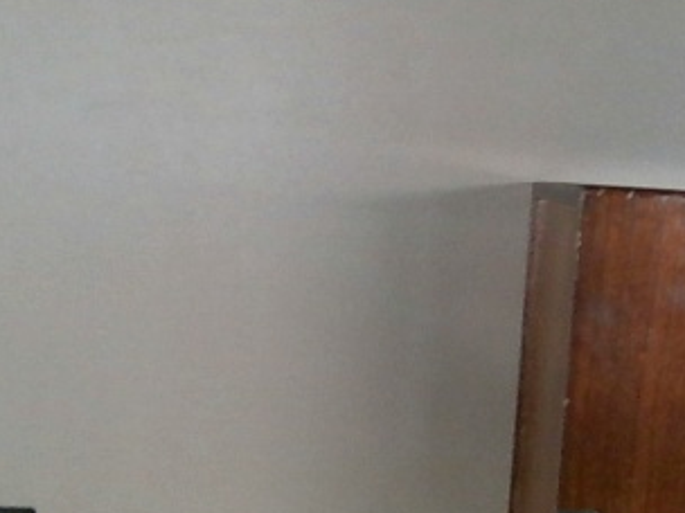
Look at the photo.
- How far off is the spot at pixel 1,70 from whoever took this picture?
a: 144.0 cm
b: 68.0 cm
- b
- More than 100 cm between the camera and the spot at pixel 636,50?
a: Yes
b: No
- b
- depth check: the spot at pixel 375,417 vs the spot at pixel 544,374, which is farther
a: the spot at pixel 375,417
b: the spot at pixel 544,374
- a
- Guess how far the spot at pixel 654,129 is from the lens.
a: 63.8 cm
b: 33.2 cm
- a
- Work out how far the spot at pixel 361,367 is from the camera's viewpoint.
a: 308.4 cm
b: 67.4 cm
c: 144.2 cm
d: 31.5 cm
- b
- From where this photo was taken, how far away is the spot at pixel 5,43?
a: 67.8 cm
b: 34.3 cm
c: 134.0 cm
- a
